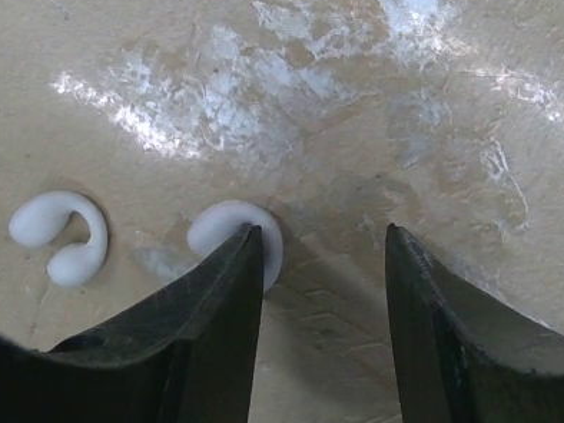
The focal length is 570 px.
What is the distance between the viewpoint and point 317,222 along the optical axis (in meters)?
0.158

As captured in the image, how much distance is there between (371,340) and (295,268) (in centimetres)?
3.0

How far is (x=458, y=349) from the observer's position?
73 mm

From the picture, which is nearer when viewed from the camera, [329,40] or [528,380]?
[528,380]

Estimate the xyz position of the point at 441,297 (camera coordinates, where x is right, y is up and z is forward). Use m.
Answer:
(0.027, -0.014, 0.094)

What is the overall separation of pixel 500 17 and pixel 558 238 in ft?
0.198

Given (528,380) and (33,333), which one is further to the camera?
(33,333)

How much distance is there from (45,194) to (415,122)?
0.106 metres

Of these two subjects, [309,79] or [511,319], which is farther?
[309,79]

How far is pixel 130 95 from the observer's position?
6.39 inches

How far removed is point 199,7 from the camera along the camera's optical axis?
153 mm

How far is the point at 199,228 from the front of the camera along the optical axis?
0.537ft

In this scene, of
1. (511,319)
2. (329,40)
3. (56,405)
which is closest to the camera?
(56,405)

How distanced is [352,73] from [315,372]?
86 millimetres

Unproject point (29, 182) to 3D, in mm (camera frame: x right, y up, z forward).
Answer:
(-75, 9, 174)

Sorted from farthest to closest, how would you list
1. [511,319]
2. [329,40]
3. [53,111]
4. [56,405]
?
[53,111]
[329,40]
[511,319]
[56,405]

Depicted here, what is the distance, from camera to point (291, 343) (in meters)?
0.167

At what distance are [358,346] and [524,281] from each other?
5.0 cm

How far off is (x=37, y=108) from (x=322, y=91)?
0.084 meters

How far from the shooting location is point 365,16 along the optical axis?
0.475ft

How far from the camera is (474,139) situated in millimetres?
145

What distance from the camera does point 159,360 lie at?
0.068m

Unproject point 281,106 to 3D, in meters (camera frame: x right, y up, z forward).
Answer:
(0.000, 0.029, 0.154)
